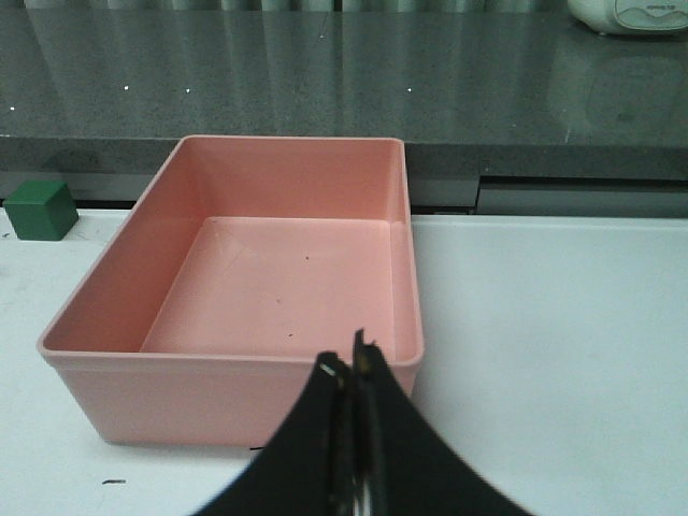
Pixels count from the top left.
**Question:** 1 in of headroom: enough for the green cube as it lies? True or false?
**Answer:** false

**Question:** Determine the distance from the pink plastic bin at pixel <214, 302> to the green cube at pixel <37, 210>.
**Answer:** It's about 9.4 in.

